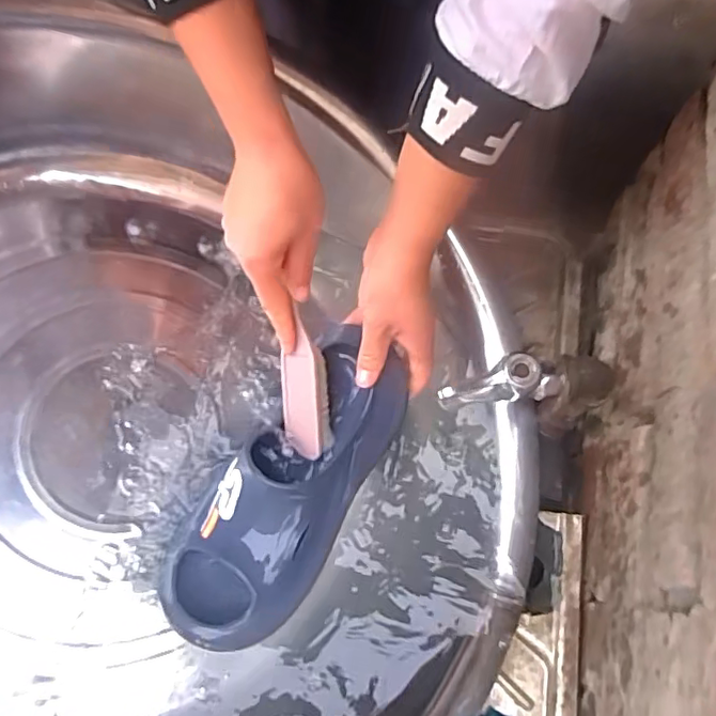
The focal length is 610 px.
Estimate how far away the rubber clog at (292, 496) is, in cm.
48.7
